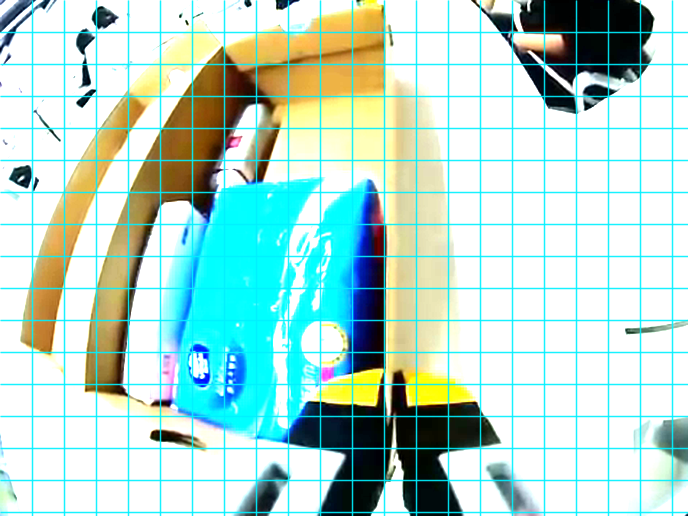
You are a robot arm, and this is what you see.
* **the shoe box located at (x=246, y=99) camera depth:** 25.5cm
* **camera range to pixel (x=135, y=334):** 13.7cm
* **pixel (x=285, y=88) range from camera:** 25.9cm
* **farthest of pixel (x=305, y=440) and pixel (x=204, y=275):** pixel (x=204, y=275)
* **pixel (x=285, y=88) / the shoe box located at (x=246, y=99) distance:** 3.9cm
